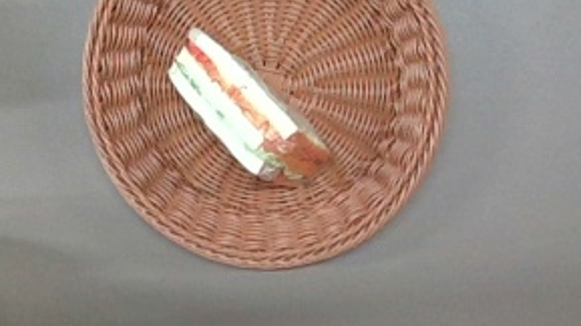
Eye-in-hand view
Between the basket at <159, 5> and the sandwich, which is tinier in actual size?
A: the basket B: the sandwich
B
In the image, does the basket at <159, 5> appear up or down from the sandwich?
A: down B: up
B
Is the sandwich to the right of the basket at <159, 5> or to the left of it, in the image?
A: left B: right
B
